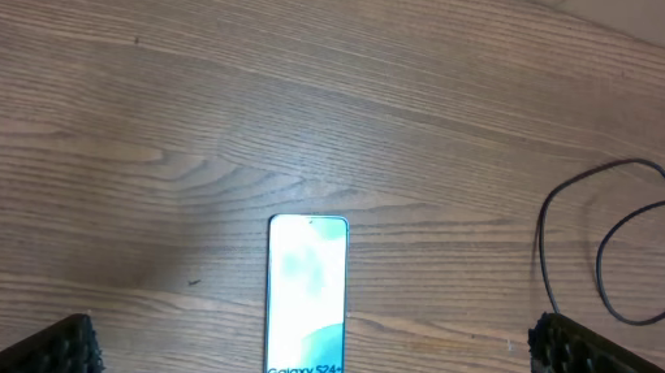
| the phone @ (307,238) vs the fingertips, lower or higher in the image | higher |
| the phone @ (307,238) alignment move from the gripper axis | right: 0.6 centimeters, down: 14.2 centimeters |
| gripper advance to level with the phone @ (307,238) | 26.1 centimeters |
